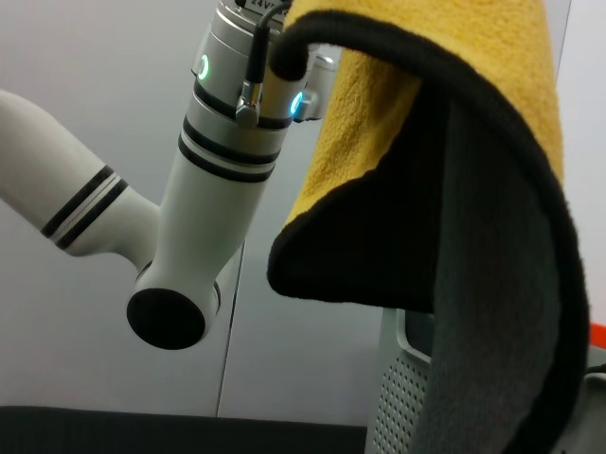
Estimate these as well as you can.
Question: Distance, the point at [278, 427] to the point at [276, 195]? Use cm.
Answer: I'd say 29.9 cm.

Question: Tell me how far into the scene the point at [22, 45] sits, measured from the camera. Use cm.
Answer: Looks like 65.4 cm.

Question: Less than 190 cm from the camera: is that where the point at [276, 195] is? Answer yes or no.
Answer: yes

